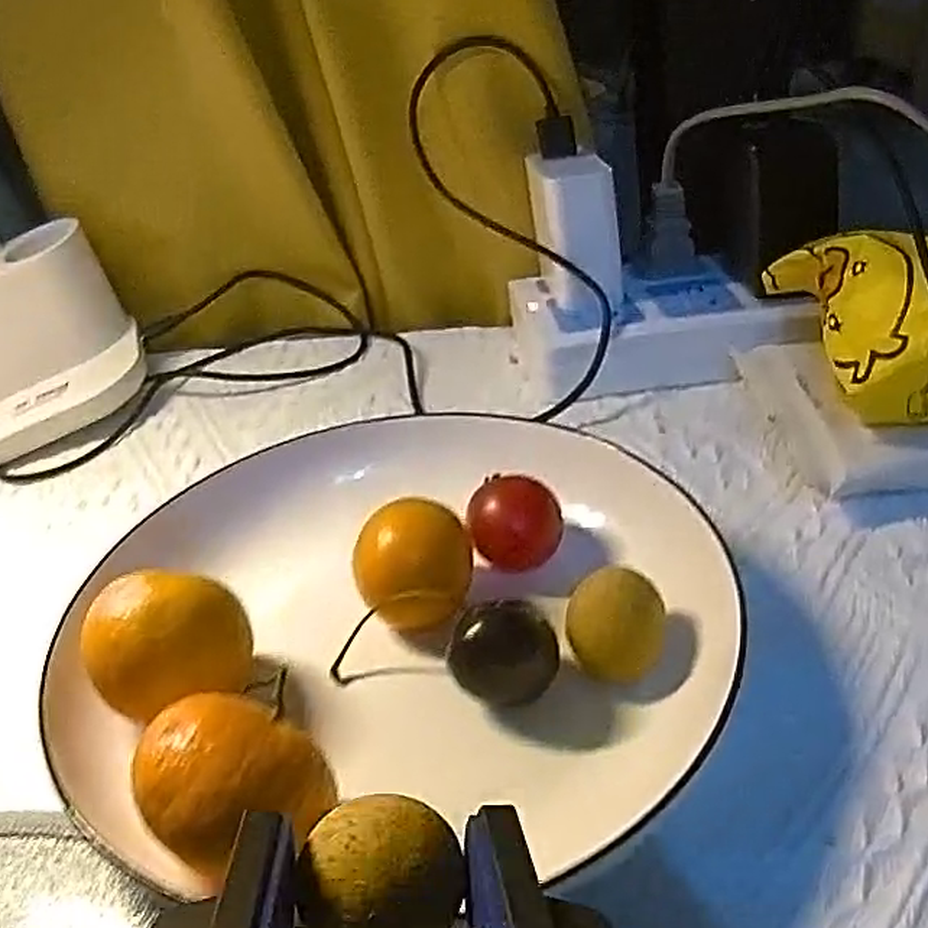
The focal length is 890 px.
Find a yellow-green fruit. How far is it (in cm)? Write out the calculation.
Position in the image: (616, 626)
Edge pixels: (615, 565), (615, 685)
Size in the image = 685 - 565 = 120 px
Real size: about 2.9 cm
Distance from the camera = focal length * real size / size in the image = 890 * 2.9 / 120 = 21.5 cm
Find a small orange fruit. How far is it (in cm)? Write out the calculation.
Position in the image: (414, 551)
Edge pixels: (412, 497), (412, 638)
Size in the image = 638 - 497 = 141 px
Real size: about 3.7 cm
Distance from the camera = focal length * real size / size in the image = 890 * 3.7 / 141 = 23.4 cm
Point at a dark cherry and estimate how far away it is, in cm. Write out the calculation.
Position in the image: (505, 655)
Edge pixels: (458, 621), (551, 683)
Size in the image = sqrt((551 - 458)^2 + (683 - 621)^2) = 112 px
Real size: about 2.6 cm
Distance from the camera = focal length * real size / size in the image = 890 * 2.6 / 112 = 20.7 cm
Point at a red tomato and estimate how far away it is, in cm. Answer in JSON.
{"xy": [515, 522], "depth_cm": 24.0}
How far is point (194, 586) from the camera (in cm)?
21.6
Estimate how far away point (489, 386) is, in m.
0.355
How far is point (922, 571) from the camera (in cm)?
23.1
